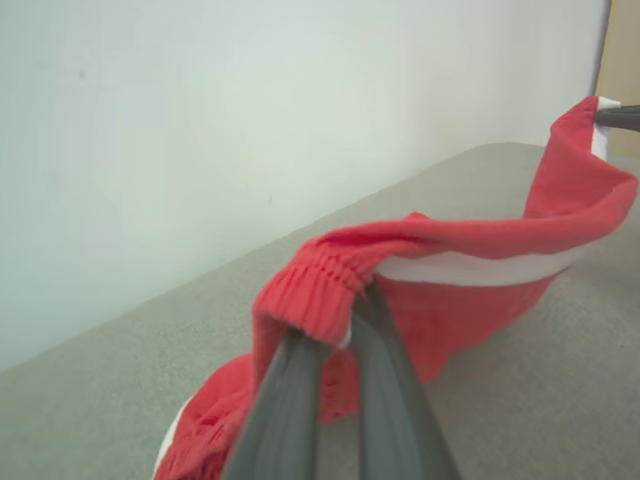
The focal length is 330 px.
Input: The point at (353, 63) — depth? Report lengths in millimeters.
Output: Roughly 605 mm.
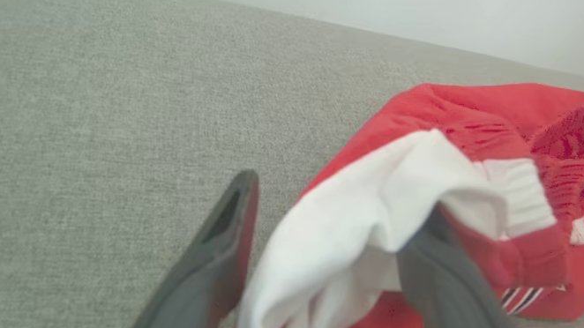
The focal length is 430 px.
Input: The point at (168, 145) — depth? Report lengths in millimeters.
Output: Roughly 192 mm.
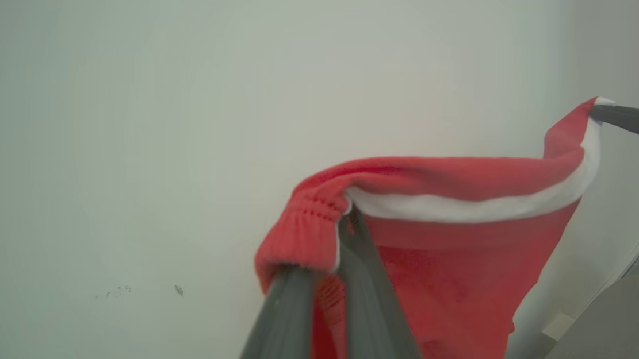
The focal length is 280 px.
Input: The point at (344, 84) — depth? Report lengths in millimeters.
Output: Roughly 252 mm.
